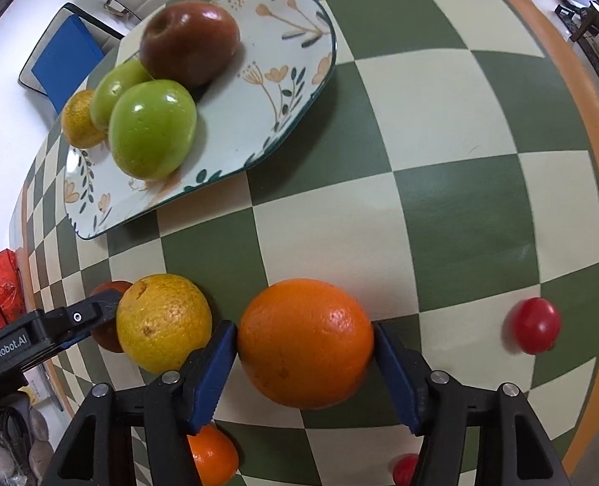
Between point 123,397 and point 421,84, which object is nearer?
point 123,397

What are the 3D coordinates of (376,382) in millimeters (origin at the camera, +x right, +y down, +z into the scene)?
(46, 83, 133)

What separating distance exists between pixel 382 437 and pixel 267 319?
0.412 ft

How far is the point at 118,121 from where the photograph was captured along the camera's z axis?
0.110 m

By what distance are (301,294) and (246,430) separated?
147 millimetres

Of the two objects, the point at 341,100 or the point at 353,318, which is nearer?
the point at 353,318

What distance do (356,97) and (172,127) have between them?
0.104 metres

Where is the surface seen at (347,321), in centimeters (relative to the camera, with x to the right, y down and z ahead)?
(1.9, 3.0, 9.7)

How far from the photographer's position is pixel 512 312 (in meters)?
0.108

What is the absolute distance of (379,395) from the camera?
0.133m

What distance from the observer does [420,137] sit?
0.122 m

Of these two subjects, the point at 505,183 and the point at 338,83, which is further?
the point at 338,83

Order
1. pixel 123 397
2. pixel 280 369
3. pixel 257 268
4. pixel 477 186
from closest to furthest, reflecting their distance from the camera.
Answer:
pixel 123 397 → pixel 280 369 → pixel 477 186 → pixel 257 268

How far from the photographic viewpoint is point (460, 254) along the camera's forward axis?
119mm

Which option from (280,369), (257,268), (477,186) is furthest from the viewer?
(257,268)

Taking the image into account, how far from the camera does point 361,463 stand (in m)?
0.136

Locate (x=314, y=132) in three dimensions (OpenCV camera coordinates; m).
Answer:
(0.008, -0.064, 0.139)

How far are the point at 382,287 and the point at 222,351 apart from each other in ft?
0.285

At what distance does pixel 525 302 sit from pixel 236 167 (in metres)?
0.171

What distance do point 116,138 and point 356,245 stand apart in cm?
15.1

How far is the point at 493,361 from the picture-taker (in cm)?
11.1

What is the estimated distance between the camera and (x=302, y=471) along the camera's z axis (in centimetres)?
15.1

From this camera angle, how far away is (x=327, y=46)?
0.350 feet
